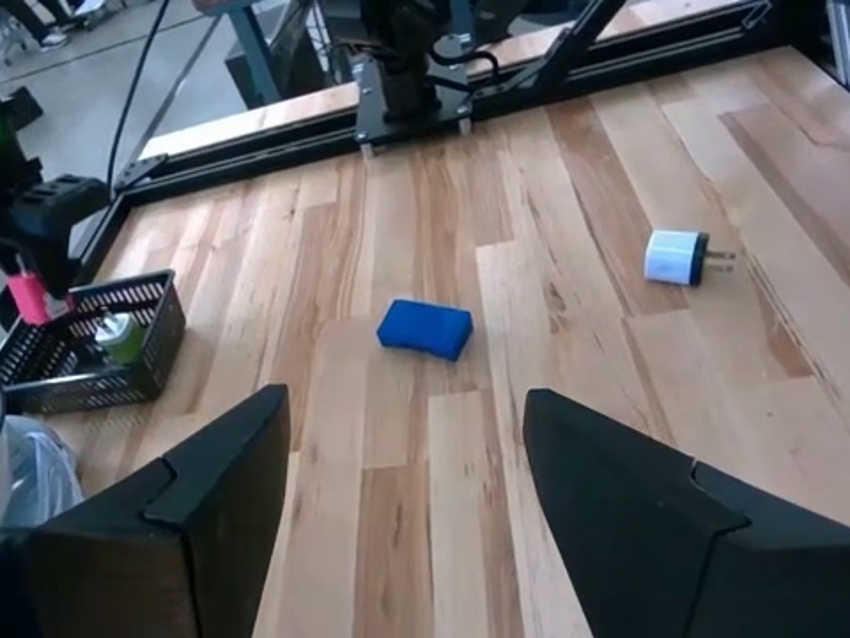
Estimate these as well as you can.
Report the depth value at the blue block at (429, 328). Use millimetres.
405 mm
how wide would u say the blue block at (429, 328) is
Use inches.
1.3 in
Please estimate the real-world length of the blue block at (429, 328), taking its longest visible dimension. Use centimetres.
6.3 cm
